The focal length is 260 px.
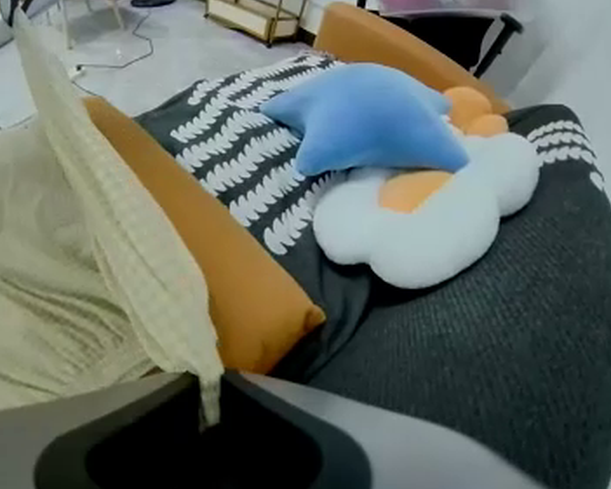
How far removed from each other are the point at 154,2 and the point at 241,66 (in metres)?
1.340

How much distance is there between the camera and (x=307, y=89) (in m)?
0.424

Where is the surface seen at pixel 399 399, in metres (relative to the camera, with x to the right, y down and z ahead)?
(0.077, 0.114, 0.191)

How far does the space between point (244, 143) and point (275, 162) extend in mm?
63

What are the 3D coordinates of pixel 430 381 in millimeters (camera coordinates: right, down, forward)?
(99, 100, 190)

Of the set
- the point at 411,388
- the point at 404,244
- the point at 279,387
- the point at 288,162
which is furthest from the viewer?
the point at 288,162

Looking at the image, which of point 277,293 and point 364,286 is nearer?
point 277,293

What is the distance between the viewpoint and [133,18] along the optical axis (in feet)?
4.381

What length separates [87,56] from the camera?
102.1 centimetres

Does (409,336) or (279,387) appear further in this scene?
(409,336)

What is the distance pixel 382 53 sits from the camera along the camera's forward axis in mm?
653

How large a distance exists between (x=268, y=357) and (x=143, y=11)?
102.00 inches

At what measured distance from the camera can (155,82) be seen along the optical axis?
1057mm

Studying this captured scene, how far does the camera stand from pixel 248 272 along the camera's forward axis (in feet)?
0.878

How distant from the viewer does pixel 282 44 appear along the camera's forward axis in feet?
5.013

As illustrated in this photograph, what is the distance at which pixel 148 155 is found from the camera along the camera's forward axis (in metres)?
0.269

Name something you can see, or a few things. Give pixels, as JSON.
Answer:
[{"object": "dark sofa", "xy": [495, 307]}]

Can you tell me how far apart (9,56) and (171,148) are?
2.406 metres
